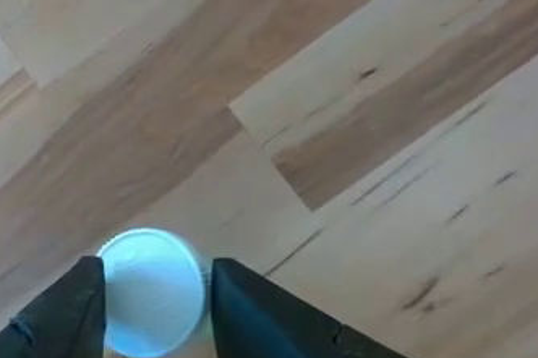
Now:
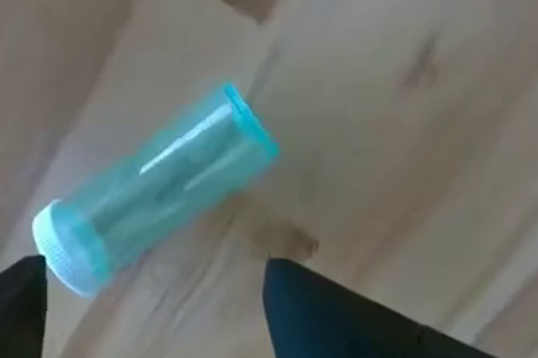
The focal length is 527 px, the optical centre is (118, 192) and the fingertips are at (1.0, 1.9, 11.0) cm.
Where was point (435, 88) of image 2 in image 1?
[428, 319]
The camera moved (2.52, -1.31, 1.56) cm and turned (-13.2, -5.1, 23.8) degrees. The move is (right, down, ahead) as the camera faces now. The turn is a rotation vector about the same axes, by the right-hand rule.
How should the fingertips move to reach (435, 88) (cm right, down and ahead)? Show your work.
Match in image 1: (428, 319)
Lens distortion: small
Without the rotation = (428, 319) rotated by (13.2, 5.1, -23.8) degrees = (495, 50)
Disparity in x = 495 - 435 = 60 px
Pixels from centre = 495 - 118 = 377 px
Depth = (focal length * move right - pixels from centre * move ahead) / disparity = (527 * 2.52 - 377 * 1.56) / 60 = (1328.04 - 588.12) / 60 = 739.92 / 60 = 12.3 cm
Right of the camera = (x - centre x) * depth / focal length = (435 - 118) * 12.3 / 527 = 7.4 cm
Down from the camera = (y - centre y) * depth / focal length = (88 - 192) * 12.3 / 527 = -2.4 cm
Offset = (right, down, depth) - fingertips = (7.4, -2.4, 12.3) - (1.0, 1.9, 11.0) = (6.4, -4.3, 1.3) cm
Between the fingers? no
